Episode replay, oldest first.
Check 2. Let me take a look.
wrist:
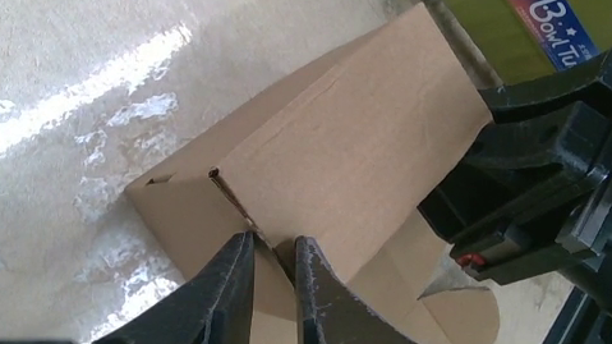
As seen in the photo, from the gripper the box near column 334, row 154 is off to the right.
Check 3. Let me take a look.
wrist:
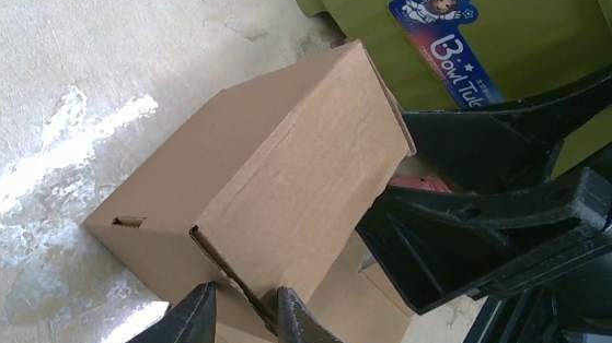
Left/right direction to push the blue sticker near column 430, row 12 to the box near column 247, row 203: left.
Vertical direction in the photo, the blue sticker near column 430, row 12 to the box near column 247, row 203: down.
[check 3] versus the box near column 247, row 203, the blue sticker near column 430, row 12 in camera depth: farther
